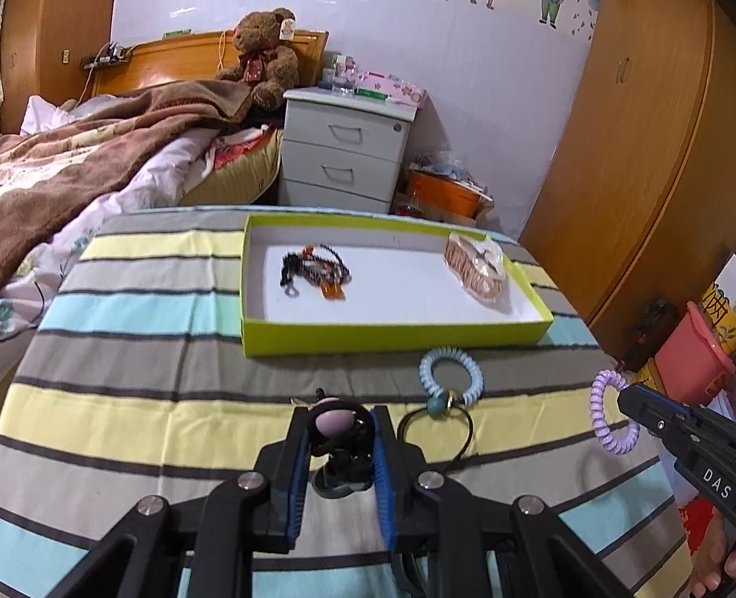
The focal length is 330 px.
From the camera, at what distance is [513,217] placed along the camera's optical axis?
1455mm

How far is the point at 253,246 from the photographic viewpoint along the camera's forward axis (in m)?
0.316

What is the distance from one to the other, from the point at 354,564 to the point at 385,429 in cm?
10.2

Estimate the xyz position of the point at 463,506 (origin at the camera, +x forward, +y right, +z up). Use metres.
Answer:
(0.061, 0.022, -0.045)

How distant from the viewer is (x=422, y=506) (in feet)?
0.220

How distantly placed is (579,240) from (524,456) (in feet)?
3.033

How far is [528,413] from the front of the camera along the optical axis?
9.31 inches

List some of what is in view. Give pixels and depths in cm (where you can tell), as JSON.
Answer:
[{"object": "shallow lime-green cardboard tray", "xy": [397, 338], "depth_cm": 24.0}, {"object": "lilac bead", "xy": [330, 422], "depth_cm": 11.0}, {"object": "pale blue coil bracelet", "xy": [451, 371]}, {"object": "striped cloth", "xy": [154, 417], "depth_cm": 16.5}]

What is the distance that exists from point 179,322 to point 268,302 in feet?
0.244

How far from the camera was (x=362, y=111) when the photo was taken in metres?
0.888

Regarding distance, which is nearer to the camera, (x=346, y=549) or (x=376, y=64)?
(x=346, y=549)

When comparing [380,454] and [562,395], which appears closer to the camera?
[380,454]

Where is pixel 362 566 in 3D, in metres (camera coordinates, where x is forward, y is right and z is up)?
(0.132, 0.001, -0.138)

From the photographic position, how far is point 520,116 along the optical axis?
3.837ft

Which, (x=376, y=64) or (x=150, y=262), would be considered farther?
(x=376, y=64)

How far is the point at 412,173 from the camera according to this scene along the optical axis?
1249mm

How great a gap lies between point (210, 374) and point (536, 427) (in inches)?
9.75

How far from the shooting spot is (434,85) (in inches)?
46.24
